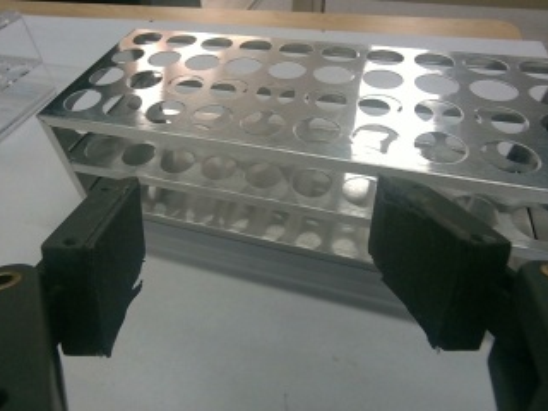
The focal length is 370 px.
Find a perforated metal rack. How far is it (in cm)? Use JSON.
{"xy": [257, 125], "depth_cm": 15.8}
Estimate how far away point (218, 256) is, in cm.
20.3
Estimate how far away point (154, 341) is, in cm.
17.3
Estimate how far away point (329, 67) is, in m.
0.188
